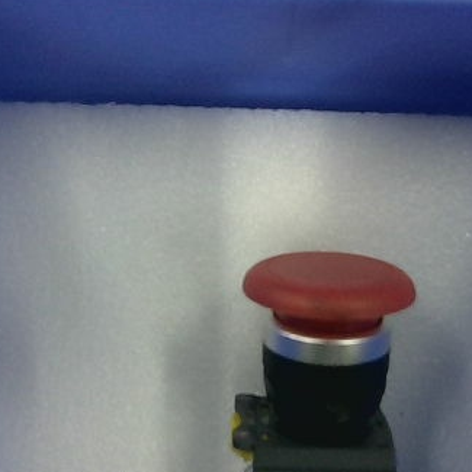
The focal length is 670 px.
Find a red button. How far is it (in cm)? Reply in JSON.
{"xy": [321, 294], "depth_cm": 15.4}
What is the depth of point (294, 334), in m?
0.154
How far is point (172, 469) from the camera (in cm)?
18.8
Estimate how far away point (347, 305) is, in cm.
15.2
